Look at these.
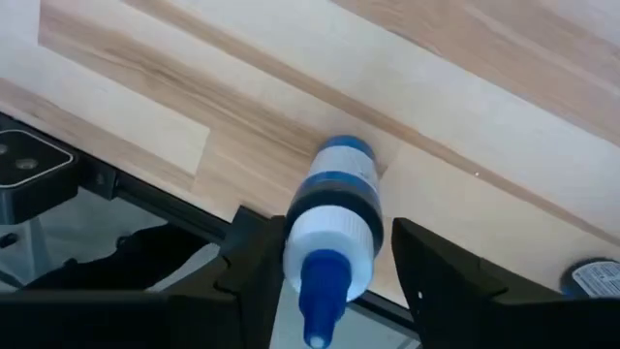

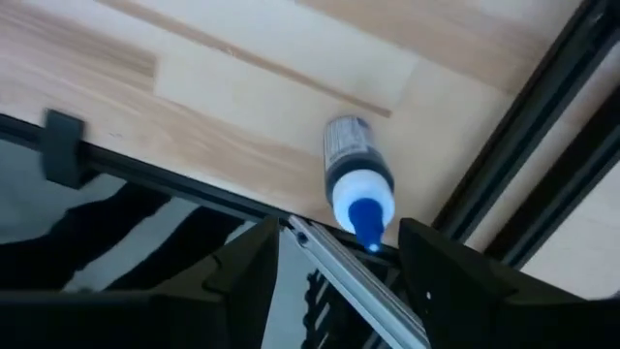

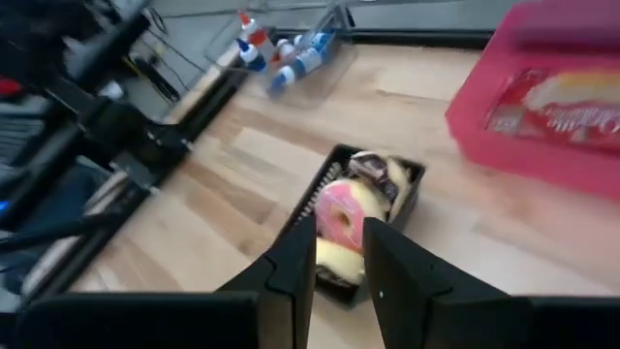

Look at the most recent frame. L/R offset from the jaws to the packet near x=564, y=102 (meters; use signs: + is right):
0.264
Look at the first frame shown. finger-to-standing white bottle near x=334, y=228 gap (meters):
0.015
